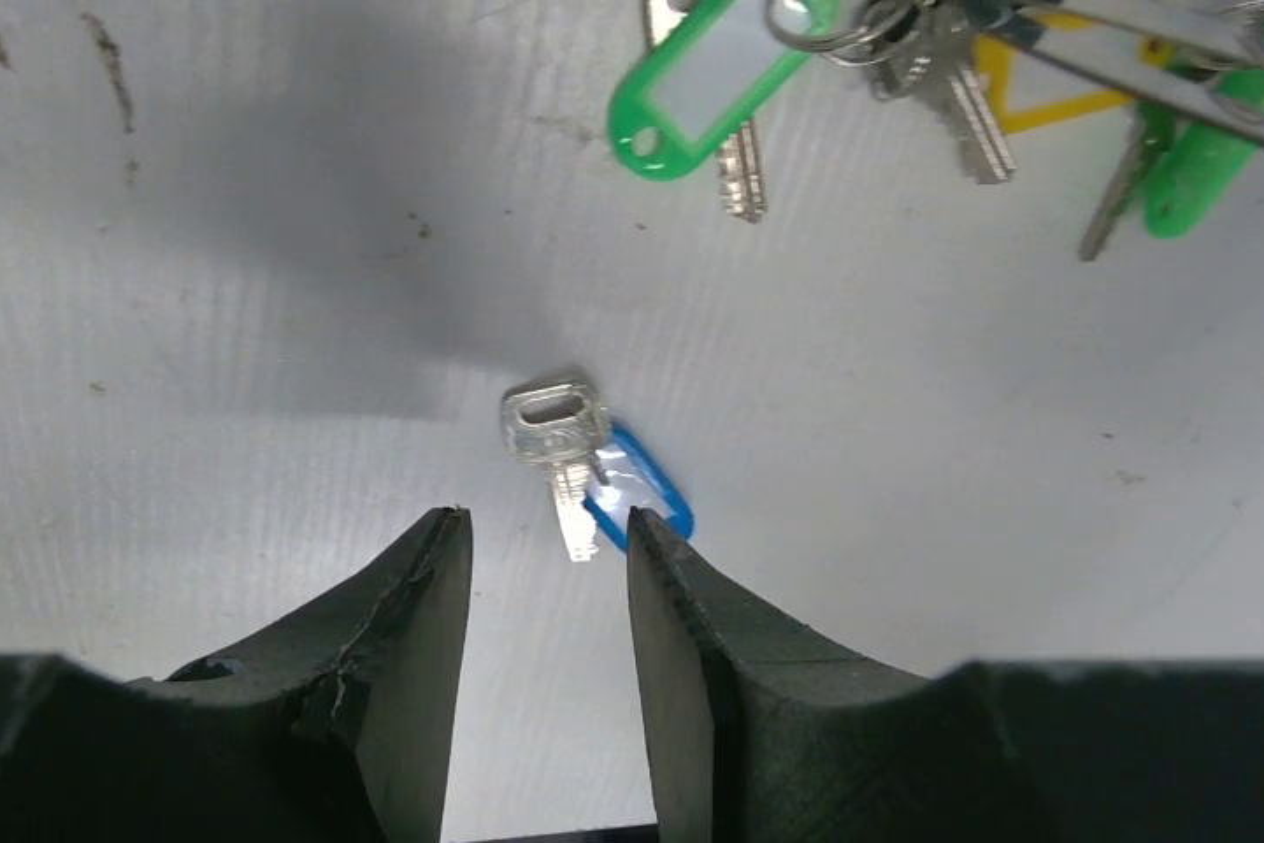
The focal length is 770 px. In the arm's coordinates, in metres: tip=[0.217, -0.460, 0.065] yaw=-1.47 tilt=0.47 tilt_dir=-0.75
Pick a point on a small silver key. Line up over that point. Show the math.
Small silver key: at (552, 413)
Where the gripper would land: (500, 437)
Gap right in the picture ≈ 0.013 m
Gap up in the picture ≈ 0.005 m
Picture right, in the arm's axes = (cos(yaw), sin(yaw)) = (cos(-1.47), sin(-1.47)) = (0.101, -0.995)
Picture up, in the arm's axes = (-sin(yaw), cos(yaw)) = (0.995, 0.101)
Move = gap right · picture right + gap up · picture up = 0.013 · (0.101, -0.995) + 0.005 · (0.995, 0.101) = (0.006, -0.012) m
Goal = tip + move = (0.217, -0.460) + (0.006, -0.012) = (0.223, -0.472) m
Length of the move = √(0.006² + (-0.012)²) = 0.013 m
Lined up to begin with (within 0.02 m)? 0.013 < 0.02, so yes
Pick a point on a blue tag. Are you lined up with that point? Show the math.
Blue tag: at (639, 487)
Where the gripper would land: (500, 437)
Gap right in the picture ≈ 0.033 m
Gap up in the picture ≈ -0.018 m
Picture right, in the arm's axes = (cos(yaw), sin(yaw)) = (cos(-1.47), sin(-1.47)) = (0.101, -0.995)
Picture up, in the arm's axes = (-sin(yaw), cos(yaw)) = (0.995, 0.101)
Move = gap right · picture right + gap up · picture up = 0.033 · (0.101, -0.995) + (-0.018) · (0.995, 0.101) = (-0.015, -0.035) m
Goal = tip + move = (0.217, -0.460) + (-0.015, -0.035) = (0.202, -0.495) m
Length of the move = √((-0.015)² + (-0.035)²) = 0.038 m
Lined up (within 0.02 m)? 0.038 ≥ 0.02, so no
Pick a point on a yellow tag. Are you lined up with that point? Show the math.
Yellow tag: at (996, 53)
Where the gripper would land: (500, 437)
Gap right in the picture ≈ 0.104 m
Gap up in the picture ≈ 0.078 m
Picture right, in the arm's axes = (cos(yaw), sin(yaw)) = (cos(-1.47), sin(-1.47)) = (0.101, -0.995)
Picture up, in the arm's axes = (-sin(yaw), cos(yaw)) = (0.995, 0.101)
Move = gap right · picture right + gap up · picture up = 0.104 · (0.101, -0.995) + 0.078 · (0.995, 0.101) = (0.088, -0.096) m
Goal = tip + move = (0.217, -0.460) + (0.088, -0.096) = (0.305, -0.556) m
Length of the move = √(0.088² + (-0.096)²) = 0.130 m
Lined up (within 0.02 m)? 0.130 ≥ 0.02, so no
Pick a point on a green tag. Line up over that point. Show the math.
Green tag: at (701, 83)
Where the gripper would land: (500, 437)
Gap right in the picture ≈ 0.039 m
Gap up in the picture ≈ 0.074 m
Picture right, in the arm's axes = (cos(yaw), sin(yaw)) = (cos(-1.47), sin(-1.47)) = (0.101, -0.995)
Picture up, in the arm's axes = (-sin(yaw), cos(yaw)) = (0.995, 0.101)
Move = gap right · picture right + gap up · picture up = 0.039 · (0.101, -0.995) + 0.074 · (0.995, 0.101) = (0.078, -0.031) m
Goal = tip + move = (0.217, -0.460) + (0.078, -0.031) = (0.295, -0.491) m
Length of the move = √(0.078² + (-0.031)²) = 0.084 m
Lined up to begin with (within 0.02 m)? 0.084 ≥ 0.02, so no
